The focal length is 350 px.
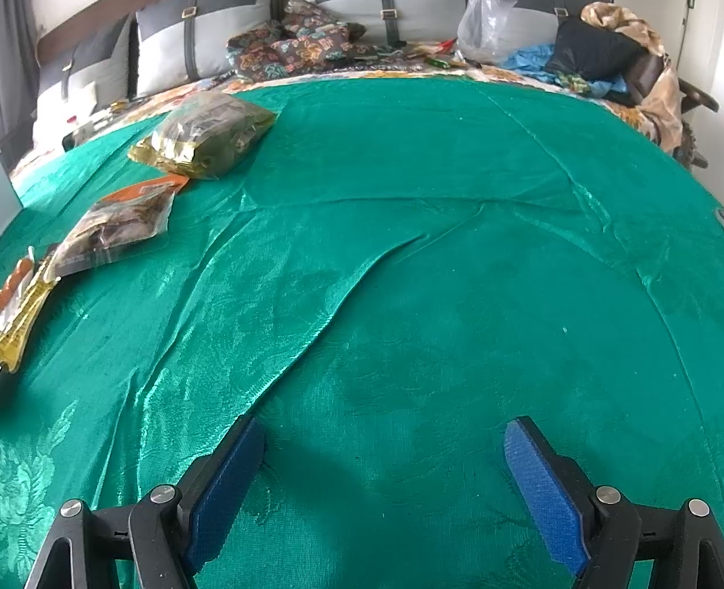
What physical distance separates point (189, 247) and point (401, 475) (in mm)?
174

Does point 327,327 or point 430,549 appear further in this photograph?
point 327,327

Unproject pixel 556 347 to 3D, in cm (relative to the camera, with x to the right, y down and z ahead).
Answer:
(8.4, 2.2, 13.6)

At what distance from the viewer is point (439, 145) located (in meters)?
0.271

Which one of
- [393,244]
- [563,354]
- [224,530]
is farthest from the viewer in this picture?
[393,244]

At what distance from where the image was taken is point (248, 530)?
9.4cm

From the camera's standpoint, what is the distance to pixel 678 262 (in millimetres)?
174

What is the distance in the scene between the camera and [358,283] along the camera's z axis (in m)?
0.166

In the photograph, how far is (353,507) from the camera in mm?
100

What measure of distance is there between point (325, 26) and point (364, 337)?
1086mm

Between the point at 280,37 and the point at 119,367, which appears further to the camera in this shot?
the point at 280,37

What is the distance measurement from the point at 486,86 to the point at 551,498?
527 mm

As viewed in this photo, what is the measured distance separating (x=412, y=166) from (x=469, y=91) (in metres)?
0.264

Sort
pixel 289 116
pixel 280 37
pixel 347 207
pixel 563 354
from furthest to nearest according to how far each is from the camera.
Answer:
pixel 280 37
pixel 289 116
pixel 347 207
pixel 563 354

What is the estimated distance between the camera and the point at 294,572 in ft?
0.278

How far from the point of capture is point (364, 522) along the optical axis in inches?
3.78

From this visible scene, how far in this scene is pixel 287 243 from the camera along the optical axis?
191 mm

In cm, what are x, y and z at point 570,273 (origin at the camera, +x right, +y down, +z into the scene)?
(11.2, -1.4, 16.7)

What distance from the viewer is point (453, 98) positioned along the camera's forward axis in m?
0.372

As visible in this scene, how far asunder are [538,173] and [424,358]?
19.5 cm

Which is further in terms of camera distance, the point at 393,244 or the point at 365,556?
the point at 393,244

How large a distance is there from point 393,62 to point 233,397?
954 millimetres

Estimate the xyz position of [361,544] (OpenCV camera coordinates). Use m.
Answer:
(-0.001, 0.078, 0.091)
